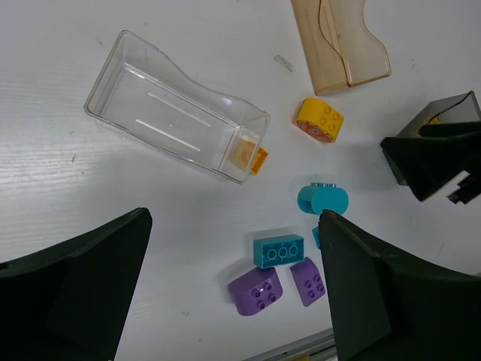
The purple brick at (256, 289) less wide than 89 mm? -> Yes.
